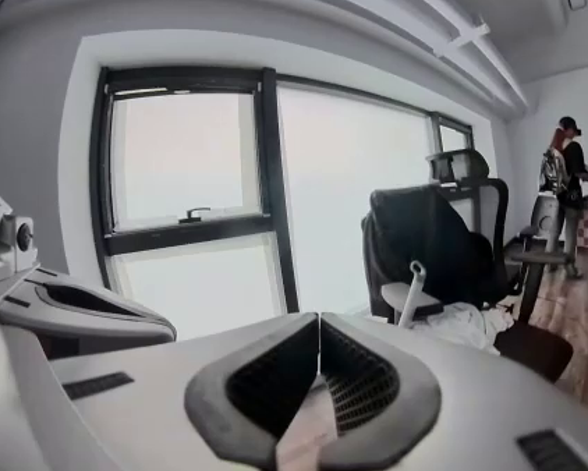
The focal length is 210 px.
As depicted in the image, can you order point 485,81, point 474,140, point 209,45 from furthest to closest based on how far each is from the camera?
1. point 474,140
2. point 485,81
3. point 209,45

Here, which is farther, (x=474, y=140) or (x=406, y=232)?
(x=474, y=140)

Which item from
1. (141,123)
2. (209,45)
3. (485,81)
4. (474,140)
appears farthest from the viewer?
(474,140)

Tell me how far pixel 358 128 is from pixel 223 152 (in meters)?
0.985

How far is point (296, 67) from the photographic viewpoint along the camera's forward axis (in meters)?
1.013

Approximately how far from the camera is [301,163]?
1263 mm

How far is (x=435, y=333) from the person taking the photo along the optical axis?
623 mm

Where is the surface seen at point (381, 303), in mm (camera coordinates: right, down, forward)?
(350, 285, 805)

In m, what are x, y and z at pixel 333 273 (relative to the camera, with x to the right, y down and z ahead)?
(0.269, 0.267, 1.427)

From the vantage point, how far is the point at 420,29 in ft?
2.525

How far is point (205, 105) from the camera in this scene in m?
1.016

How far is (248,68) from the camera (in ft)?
3.276

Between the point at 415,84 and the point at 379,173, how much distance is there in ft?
2.410

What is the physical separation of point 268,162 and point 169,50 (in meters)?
0.777

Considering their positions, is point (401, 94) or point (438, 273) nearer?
point (438, 273)

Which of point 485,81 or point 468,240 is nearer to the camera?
point 468,240

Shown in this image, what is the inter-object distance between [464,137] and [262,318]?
286.6cm

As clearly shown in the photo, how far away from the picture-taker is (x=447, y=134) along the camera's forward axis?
1.748 m

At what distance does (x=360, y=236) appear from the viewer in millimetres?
1484

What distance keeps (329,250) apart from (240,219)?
24.47 inches

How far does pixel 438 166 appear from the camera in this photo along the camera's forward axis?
85.0 centimetres

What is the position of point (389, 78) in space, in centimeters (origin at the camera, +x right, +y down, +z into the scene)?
(61.9, -105.2, 109.1)

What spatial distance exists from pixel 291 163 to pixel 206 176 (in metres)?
0.499
